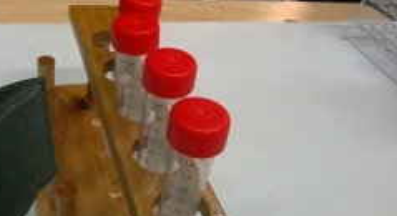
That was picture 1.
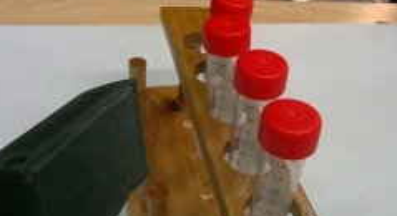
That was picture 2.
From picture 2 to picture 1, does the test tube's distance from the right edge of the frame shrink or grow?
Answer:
grow
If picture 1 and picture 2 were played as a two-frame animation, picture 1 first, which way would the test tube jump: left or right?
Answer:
right
